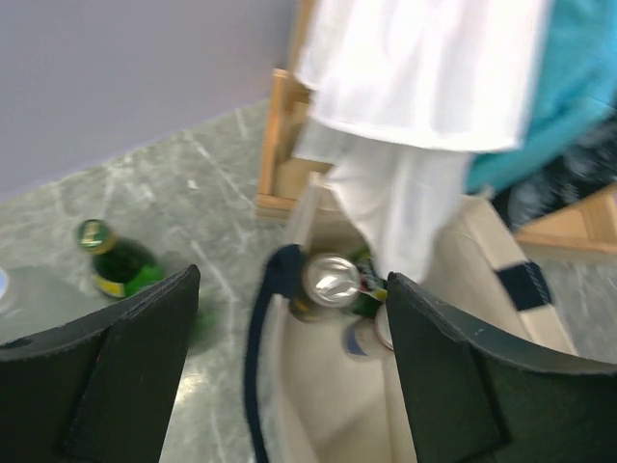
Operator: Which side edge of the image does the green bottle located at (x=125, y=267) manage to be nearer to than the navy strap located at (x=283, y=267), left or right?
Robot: Left
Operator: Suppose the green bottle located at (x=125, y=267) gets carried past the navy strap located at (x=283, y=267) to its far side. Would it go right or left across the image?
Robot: Right
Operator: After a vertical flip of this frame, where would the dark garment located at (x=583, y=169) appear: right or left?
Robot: Right
